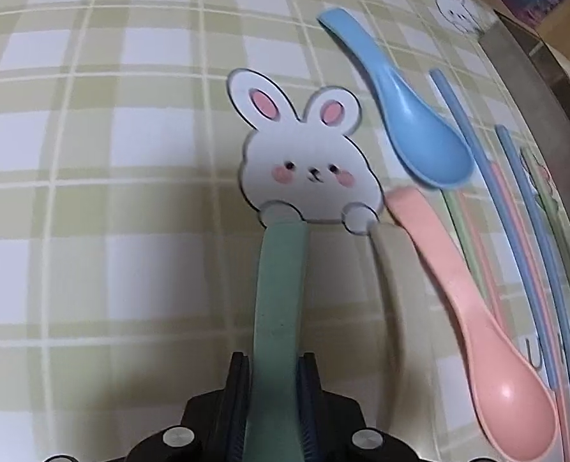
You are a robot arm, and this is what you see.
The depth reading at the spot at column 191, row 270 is 0.14 m.
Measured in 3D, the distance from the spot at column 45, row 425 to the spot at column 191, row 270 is 0.08 m.
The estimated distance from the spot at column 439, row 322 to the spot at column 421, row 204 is 0.05 m.
